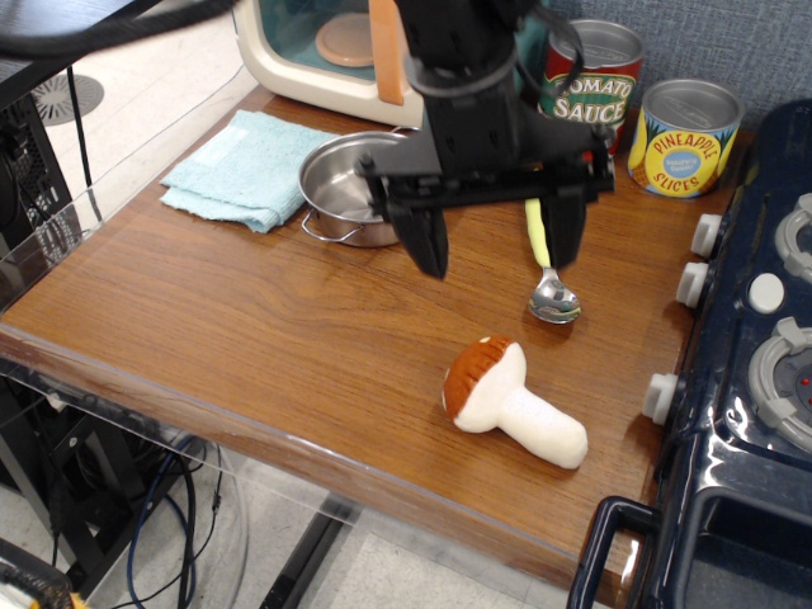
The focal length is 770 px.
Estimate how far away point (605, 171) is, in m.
0.305
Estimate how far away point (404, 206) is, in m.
0.315
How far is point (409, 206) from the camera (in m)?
0.315
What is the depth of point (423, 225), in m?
0.320
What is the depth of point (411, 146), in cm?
31.3
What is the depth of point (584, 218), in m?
0.311
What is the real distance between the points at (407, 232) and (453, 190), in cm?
2.6
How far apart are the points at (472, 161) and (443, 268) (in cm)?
7.0
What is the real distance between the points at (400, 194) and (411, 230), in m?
0.016
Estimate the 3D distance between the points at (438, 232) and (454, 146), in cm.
6.4
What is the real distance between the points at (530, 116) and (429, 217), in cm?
5.8
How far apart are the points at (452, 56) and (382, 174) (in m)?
0.066
